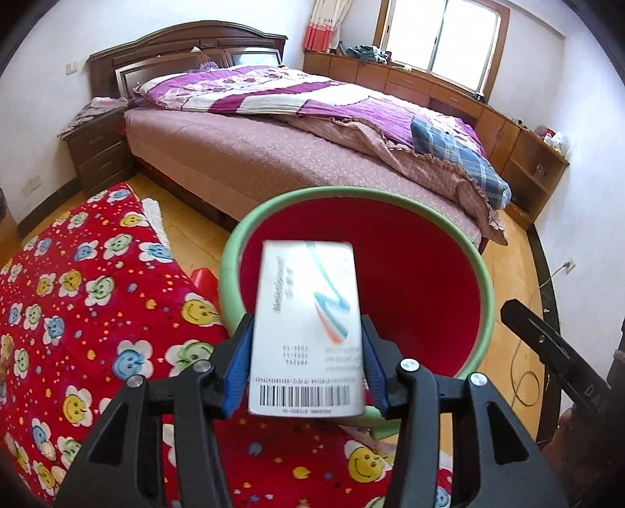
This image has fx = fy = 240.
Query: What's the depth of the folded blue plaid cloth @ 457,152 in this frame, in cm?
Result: It's 50cm away.
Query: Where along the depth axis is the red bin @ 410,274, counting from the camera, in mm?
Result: I'd say 292mm.
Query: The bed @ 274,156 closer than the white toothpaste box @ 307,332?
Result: nope
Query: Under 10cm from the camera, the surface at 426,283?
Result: nope
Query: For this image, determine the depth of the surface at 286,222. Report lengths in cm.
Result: Somewhere near 25cm.
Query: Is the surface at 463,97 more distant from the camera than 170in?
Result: nope
